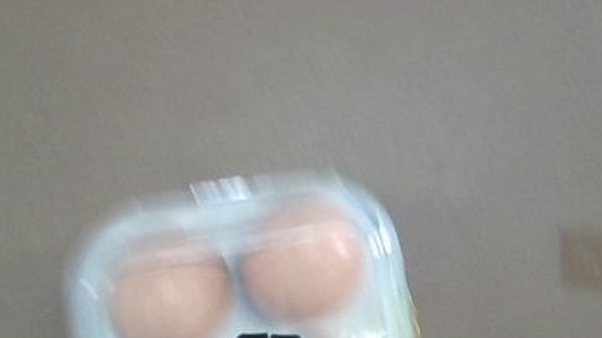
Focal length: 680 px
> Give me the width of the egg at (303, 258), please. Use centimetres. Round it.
4 centimetres.
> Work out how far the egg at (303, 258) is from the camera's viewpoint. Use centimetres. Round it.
23 centimetres.
